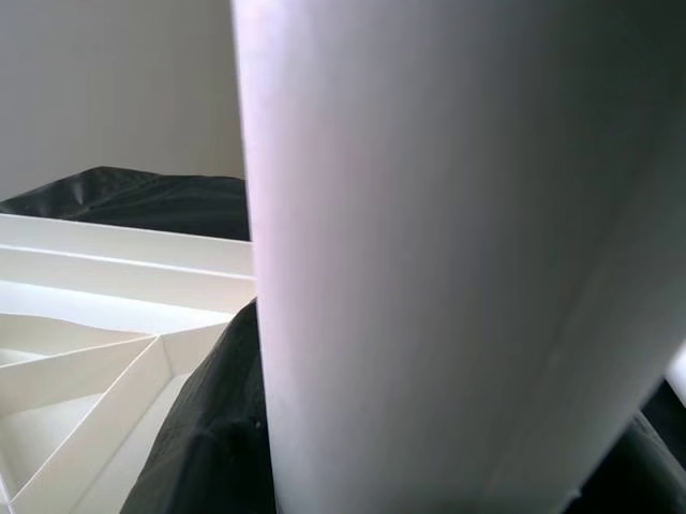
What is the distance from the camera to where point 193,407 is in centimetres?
6.2

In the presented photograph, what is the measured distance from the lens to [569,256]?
4.7cm

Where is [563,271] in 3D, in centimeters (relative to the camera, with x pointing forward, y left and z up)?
(4.7, -2.4, -0.2)

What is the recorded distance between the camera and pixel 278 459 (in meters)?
0.06

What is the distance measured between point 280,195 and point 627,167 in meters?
0.04

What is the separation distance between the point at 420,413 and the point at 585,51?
4.4 centimetres

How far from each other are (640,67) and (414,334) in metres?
0.04

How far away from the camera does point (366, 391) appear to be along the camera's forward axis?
56mm

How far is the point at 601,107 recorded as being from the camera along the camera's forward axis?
0.04 metres

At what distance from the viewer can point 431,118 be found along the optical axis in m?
0.04

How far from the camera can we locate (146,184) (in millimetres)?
706

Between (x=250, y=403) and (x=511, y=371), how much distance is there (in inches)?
1.46

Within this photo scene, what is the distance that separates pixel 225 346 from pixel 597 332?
54mm

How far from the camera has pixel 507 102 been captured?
4.2cm

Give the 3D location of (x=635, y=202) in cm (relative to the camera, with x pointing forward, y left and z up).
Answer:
(4.5, -3.0, 0.5)

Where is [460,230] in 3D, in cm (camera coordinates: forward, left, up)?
(4.6, -1.2, 0.2)

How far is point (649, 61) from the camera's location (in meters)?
0.04
